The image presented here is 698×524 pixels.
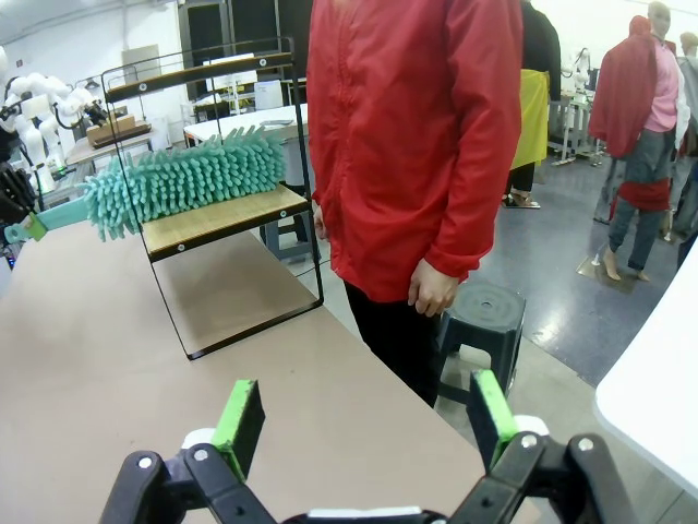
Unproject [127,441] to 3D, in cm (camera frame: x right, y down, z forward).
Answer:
(-25.1, 19.2, 36.6)

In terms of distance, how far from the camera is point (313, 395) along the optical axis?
1.405 feet

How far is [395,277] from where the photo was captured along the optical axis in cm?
68.0

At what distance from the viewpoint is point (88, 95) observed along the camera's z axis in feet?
6.177

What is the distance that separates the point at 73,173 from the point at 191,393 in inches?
96.24

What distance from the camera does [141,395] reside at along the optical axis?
426 mm

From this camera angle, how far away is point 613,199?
8.133 ft

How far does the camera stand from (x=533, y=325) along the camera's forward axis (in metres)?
1.758

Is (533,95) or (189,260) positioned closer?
(189,260)

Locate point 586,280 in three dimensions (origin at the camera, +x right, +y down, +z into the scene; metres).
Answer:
(1.408, 0.049, 2.042)

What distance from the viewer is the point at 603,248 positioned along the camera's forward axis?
6.961 ft

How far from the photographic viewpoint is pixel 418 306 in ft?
2.071

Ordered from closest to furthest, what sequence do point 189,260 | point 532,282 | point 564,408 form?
point 189,260 → point 564,408 → point 532,282

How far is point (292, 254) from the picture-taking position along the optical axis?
238.2 cm

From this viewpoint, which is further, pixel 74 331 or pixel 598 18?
pixel 598 18

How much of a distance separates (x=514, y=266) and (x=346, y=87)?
1.936 m

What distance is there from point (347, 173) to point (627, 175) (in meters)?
1.950

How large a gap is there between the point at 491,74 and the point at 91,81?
5.962 metres

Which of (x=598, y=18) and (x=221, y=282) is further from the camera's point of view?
(x=598, y=18)

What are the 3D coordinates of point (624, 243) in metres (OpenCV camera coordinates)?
(2.002, -0.202, 2.363)

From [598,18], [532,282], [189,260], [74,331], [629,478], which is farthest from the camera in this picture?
[598,18]

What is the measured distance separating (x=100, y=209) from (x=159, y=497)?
0.471 metres

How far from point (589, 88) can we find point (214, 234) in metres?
5.105
